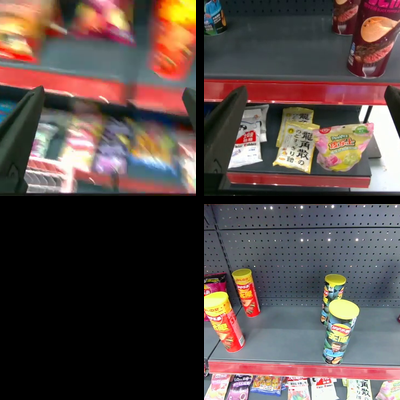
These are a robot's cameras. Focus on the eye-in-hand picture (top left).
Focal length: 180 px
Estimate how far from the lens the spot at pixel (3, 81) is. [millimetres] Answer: 401 millimetres
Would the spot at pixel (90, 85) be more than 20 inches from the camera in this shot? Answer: No
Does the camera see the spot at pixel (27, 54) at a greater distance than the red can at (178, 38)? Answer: Yes
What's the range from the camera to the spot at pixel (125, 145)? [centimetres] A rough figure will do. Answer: 68 centimetres
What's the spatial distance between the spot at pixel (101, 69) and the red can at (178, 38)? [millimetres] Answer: 153 millimetres
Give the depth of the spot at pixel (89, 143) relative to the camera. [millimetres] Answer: 673 millimetres
